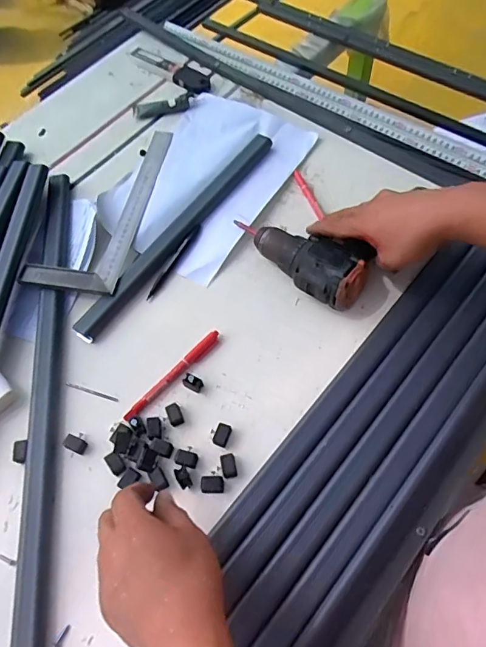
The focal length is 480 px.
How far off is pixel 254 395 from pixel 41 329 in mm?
262

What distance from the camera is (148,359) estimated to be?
562mm

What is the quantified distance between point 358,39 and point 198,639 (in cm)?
90.3

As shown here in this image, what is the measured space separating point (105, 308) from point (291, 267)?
8.91 inches

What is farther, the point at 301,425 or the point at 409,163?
the point at 409,163

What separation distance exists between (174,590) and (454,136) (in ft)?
2.339

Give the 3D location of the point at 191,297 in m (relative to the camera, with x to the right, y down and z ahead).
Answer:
(-0.063, -0.032, 0.597)

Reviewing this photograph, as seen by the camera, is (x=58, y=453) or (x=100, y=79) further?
(x=100, y=79)

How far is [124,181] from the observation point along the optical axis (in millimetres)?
677

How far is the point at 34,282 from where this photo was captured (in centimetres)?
58.4

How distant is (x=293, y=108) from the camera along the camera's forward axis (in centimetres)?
71.3

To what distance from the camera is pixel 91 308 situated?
0.574 metres

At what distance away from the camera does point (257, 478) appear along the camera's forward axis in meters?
0.489

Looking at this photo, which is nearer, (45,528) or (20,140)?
(45,528)

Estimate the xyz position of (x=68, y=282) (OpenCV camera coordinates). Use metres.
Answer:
(-0.210, -0.049, 0.580)

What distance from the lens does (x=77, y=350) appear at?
55.8cm

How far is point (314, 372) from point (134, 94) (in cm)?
53.8

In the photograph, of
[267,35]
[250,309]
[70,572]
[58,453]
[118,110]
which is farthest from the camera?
[267,35]

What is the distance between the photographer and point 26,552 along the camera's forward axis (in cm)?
46.6

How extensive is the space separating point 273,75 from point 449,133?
0.994ft

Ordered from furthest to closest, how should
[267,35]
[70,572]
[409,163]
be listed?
[267,35] → [409,163] → [70,572]

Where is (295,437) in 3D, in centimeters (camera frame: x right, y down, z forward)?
(5.5, 12.0, 50.8)

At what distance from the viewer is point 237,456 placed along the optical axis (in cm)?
49.8
